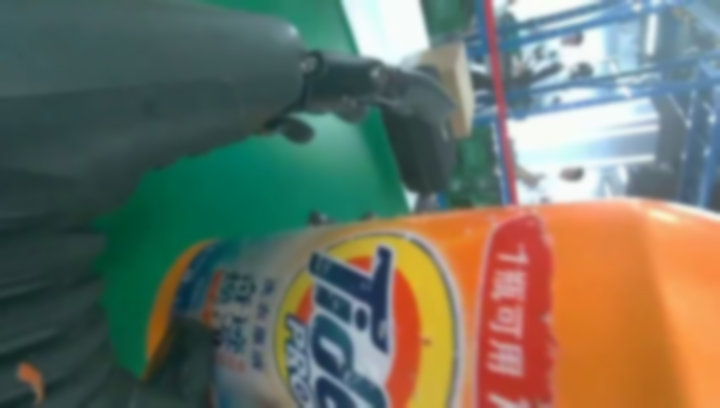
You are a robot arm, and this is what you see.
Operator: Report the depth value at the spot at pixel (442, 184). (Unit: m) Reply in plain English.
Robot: 0.754 meters.
